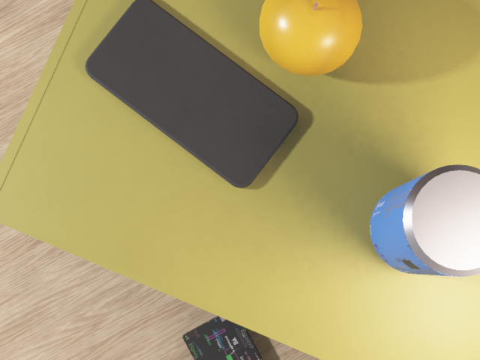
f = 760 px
> Give the depth of the can located at column 431, row 223 relative to the camera.
440 mm.
> Give the depth of the point at column 35, row 205 relative to the camera.
563 mm.
> Report the depth value at the phone located at column 192, row 92.
564 mm.
